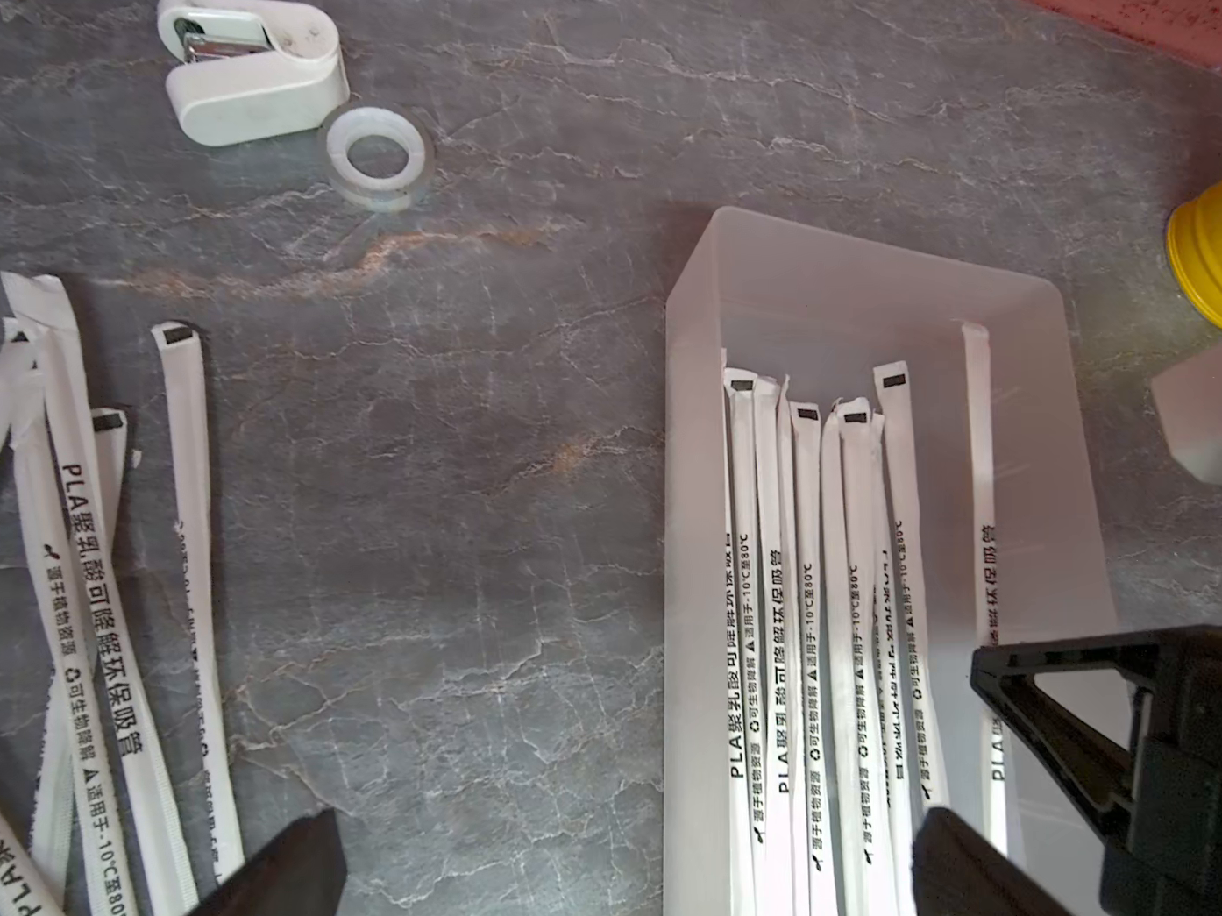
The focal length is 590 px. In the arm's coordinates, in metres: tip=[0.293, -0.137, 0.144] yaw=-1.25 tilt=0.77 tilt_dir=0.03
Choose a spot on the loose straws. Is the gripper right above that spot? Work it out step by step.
Loose straws: pixel (88, 578)
Spot straight below the gripper: (526, 749)
Gap right in the image ≈ -0.142 m
Gap up in the image ≈ 0.054 m
Image right, in the arm's axes = (cos(yaw), sin(yaw)) = (cos(-1.25), sin(-1.25)) = (0.315, -0.949)
Image up, in the arm's axes = (-sin(yaw), cos(yaw)) = (0.949, 0.315)
Move = gap right × image right + gap up × image up = -0.142 × (0.315, -0.949) + 0.054 × (0.949, 0.315) = (0.007, 0.152) m
New position = tip + move = (0.293, -0.137) + (0.007, 0.152) = (0.300, 0.015) m
Distance to move = √(0.007² + 0.152²) = 0.152 m
Lined up (within 0.02 m)? 0.152 ≥ 0.02, so no
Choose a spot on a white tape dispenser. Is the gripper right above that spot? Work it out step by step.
White tape dispenser: pixel (252, 67)
Spot straight below the gripper: (526, 749)
Gap right in the image ≈ -0.118 m
Gap up in the image ≈ 0.238 m
Image right, in the arm's axes = (cos(yaw), sin(yaw)) = (cos(-1.25), sin(-1.25)) = (0.315, -0.949)
Image up, in the arm's axes = (-sin(yaw), cos(yaw)) = (0.949, 0.315)
Move = gap right × image right + gap up × image up = -0.118 × (0.315, -0.949) + 0.238 × (0.949, 0.315) = (0.189, 0.187) m
New position = tip + move = (0.293, -0.137) + (0.189, 0.187) = (0.482, 0.050) m
Distance to move = √(0.189² + 0.187²) = 0.266 m
Lined up (within 0.02 m)? 0.266 ≥ 0.02, so no
